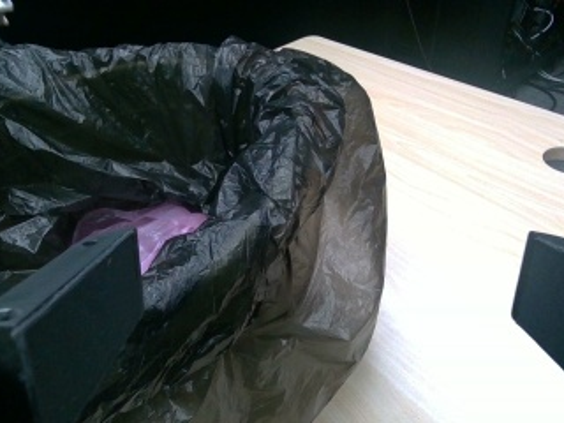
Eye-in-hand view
The camera is separated from the point at (556, 221) by 355 millimeters.
The 3D distance between the point at (556, 221) and the point at (388, 363) comes to 219 millimeters.
In the real scene, the point at (541, 275) and the point at (386, 150) are separated by 399 millimeters, point to point.
The 3D distance between the point at (383, 60) and the point at (355, 203) comes to 532 millimeters.
The camera is separated from the point at (355, 203) by 188 millimeters.
The distance between the lens and the point at (541, 275) is 85 millimeters.
